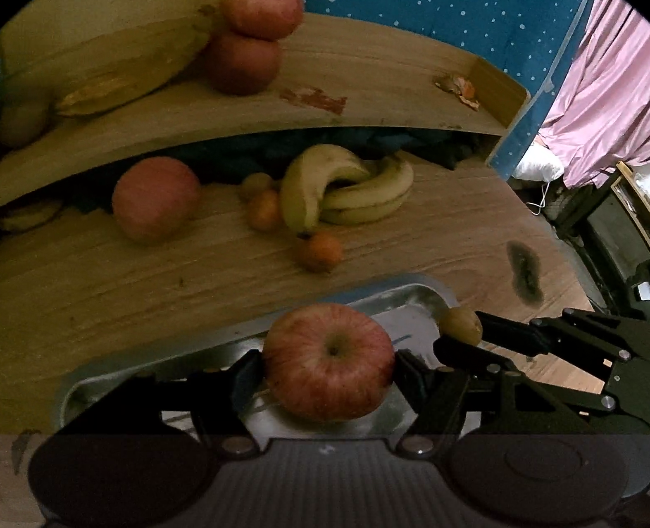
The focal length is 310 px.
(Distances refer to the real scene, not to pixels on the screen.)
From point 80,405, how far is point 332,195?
0.246m

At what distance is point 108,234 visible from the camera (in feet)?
0.690

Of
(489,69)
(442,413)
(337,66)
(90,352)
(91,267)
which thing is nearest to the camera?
(442,413)

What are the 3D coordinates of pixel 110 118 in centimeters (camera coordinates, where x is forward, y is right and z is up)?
(19.0, -17.9, 12.6)

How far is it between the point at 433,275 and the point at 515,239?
0.516ft

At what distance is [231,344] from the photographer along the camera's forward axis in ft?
0.588

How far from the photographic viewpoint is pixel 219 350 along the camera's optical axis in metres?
0.176

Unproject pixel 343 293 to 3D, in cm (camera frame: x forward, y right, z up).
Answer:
(21.7, 1.3, -2.1)

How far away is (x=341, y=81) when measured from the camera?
29.1 centimetres

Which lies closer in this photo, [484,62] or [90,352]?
[90,352]

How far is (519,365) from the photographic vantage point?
0.229m

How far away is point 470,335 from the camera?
16.6 cm

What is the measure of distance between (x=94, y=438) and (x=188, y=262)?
0.587 feet

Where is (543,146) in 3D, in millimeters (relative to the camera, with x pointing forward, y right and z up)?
(1474, 1375, 770)

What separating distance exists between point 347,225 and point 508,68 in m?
0.405

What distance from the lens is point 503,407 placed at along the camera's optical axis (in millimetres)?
69

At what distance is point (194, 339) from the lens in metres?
0.173

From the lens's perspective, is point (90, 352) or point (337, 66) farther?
point (337, 66)

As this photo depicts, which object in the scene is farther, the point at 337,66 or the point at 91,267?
the point at 337,66

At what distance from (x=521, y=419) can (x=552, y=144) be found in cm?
224.4

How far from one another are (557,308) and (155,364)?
1.295ft

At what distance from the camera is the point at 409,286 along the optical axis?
9.09 inches

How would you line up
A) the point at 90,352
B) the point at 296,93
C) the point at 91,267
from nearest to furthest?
the point at 90,352 < the point at 91,267 < the point at 296,93
